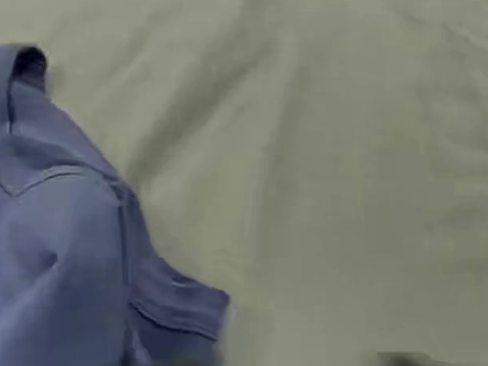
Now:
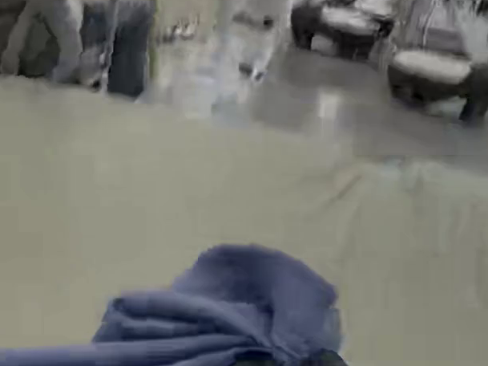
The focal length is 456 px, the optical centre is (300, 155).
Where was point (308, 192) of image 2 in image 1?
out of view
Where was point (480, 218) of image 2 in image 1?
out of view
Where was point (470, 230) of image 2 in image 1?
out of view
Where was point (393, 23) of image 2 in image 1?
out of view
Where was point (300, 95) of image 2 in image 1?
out of view
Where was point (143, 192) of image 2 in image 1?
out of view
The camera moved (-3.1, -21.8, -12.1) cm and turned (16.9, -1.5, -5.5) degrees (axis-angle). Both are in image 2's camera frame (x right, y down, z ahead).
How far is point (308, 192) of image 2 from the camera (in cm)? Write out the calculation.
Same point in image 1: out of view, so can't triangulate
Depth ≈ 78.9 cm
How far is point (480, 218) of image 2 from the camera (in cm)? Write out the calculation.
Same point in image 1: out of view, so can't triangulate
Depth ≈ 80.5 cm
